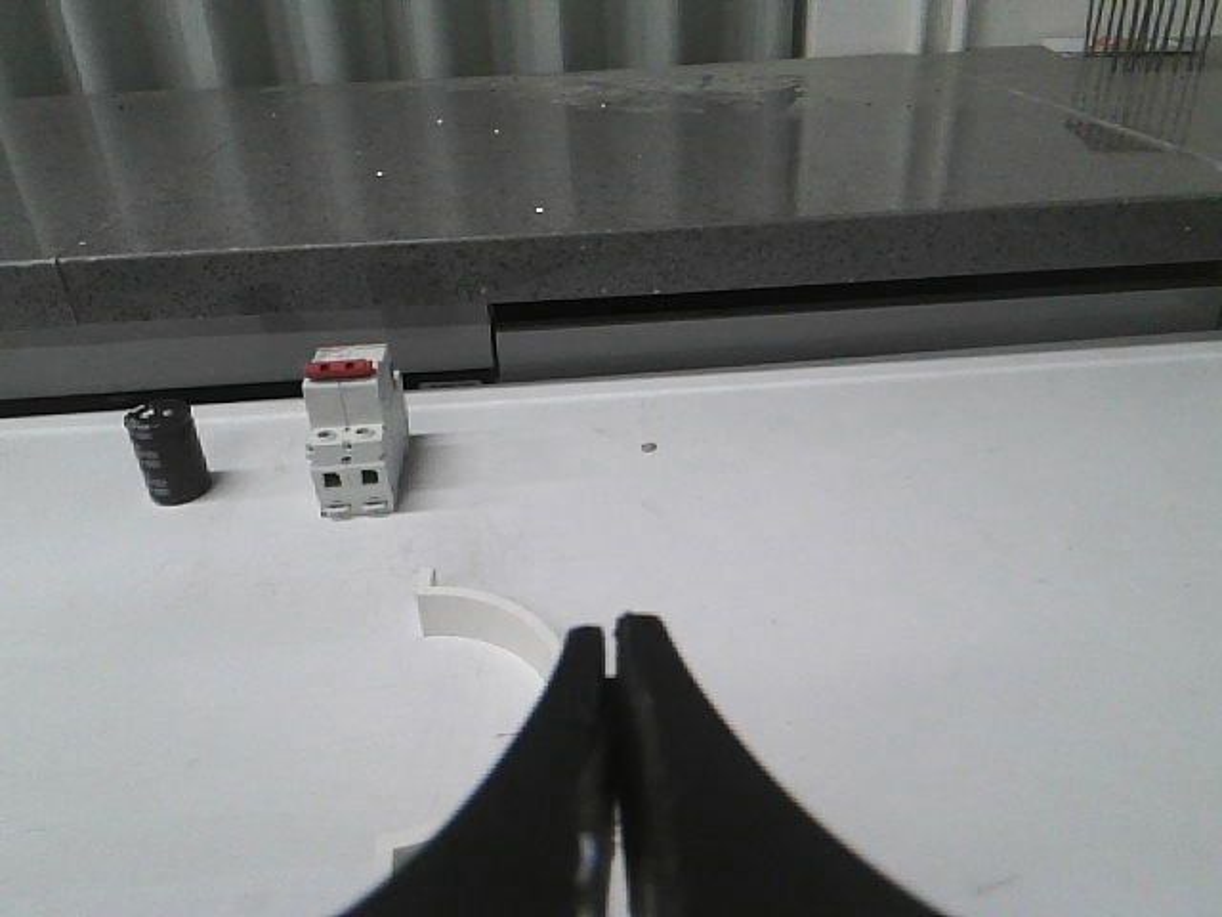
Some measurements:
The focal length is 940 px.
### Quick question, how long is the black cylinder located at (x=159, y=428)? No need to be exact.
2 inches

